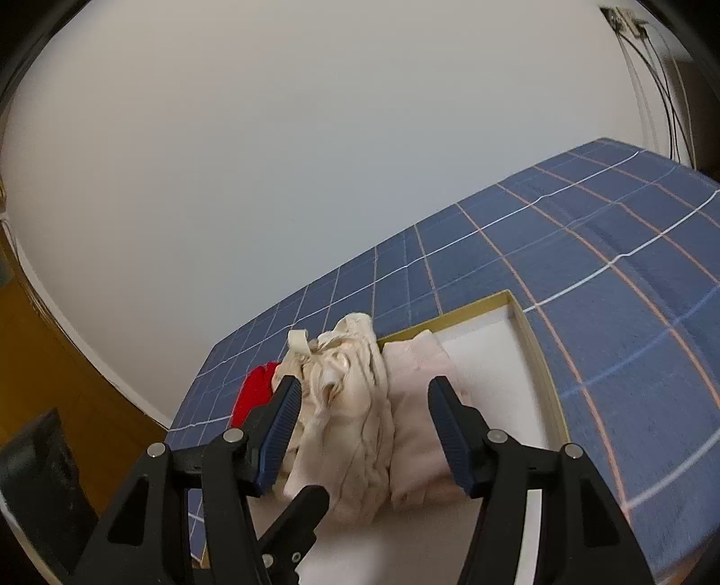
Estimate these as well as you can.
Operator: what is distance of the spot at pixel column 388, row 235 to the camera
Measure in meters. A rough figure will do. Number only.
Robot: 0.56
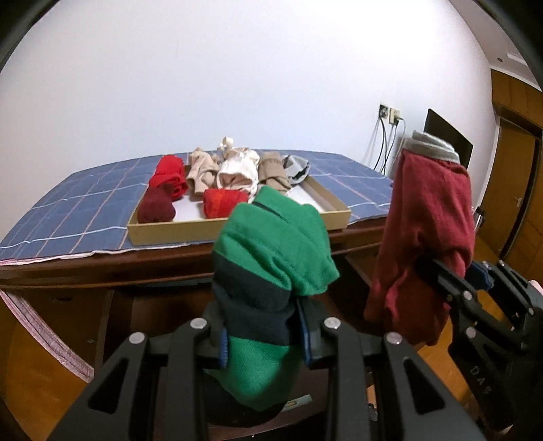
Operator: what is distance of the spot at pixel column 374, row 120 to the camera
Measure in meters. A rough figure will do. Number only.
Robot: 0.85
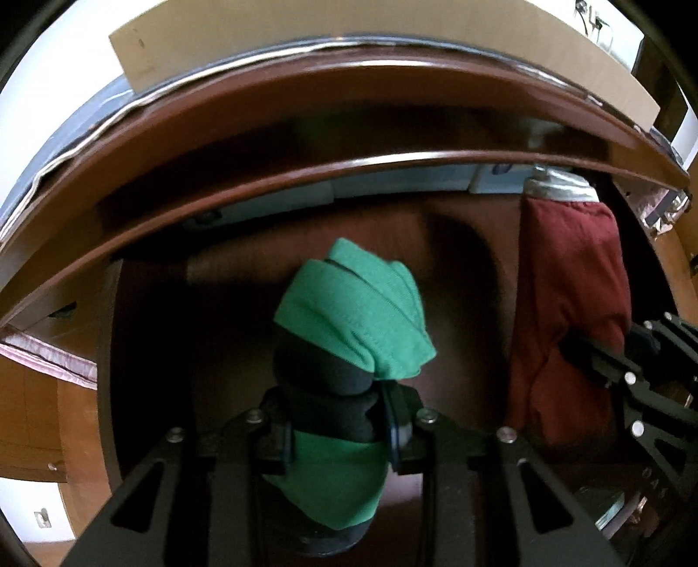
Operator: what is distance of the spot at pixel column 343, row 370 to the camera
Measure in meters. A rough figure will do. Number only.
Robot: 0.08
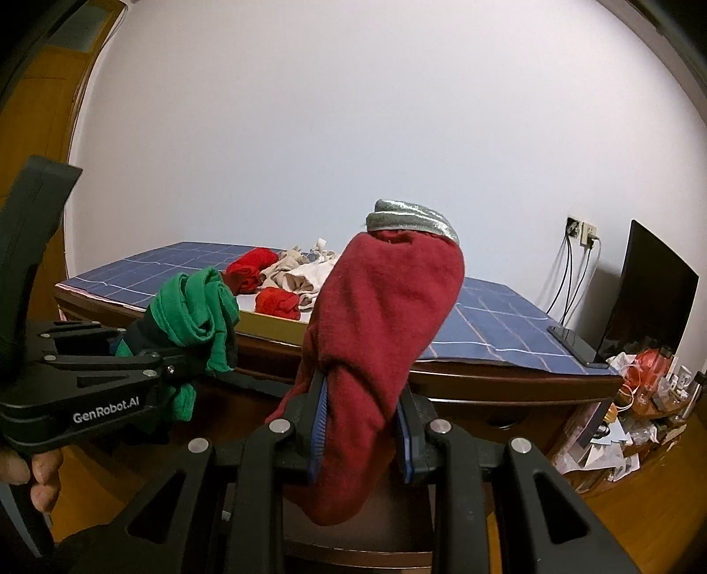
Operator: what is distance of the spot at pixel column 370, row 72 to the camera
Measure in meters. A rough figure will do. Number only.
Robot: 0.54
